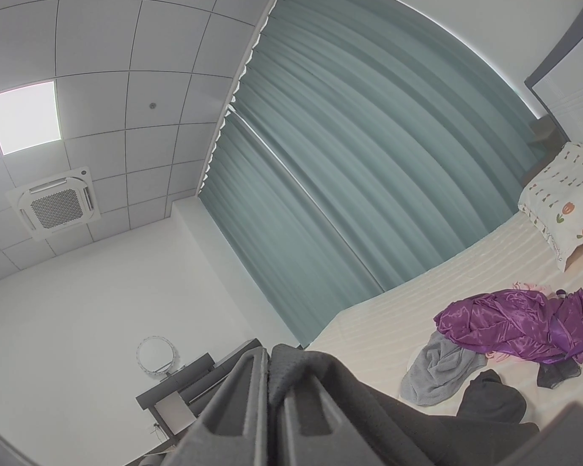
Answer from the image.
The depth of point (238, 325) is 2.88 meters.
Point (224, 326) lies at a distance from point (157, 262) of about 1.37 meters.
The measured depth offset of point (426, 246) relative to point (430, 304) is 0.64 meters.
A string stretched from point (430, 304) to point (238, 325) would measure 2.61 meters.
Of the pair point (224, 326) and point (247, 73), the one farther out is point (224, 326).
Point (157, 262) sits 2.83 meters from the camera.
